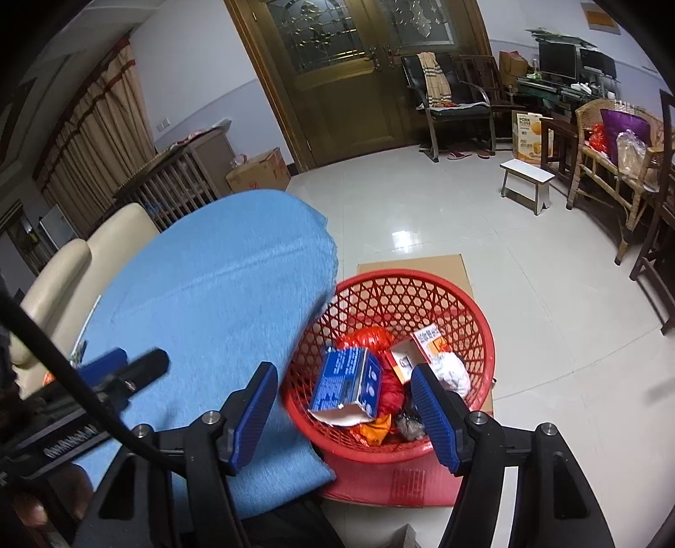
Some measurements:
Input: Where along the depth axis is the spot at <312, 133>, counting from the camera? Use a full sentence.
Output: The spot at <312, 133> appears at a camera distance of 216 cm.
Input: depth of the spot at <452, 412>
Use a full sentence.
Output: The camera sees the spot at <452, 412> at a depth of 8 cm.
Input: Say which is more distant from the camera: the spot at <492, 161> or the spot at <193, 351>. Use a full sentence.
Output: As for the spot at <492, 161> and the spot at <193, 351>, the farther away is the spot at <492, 161>.
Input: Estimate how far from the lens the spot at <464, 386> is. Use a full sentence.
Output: Judging by eye, the spot at <464, 386> is 24 cm from the camera.
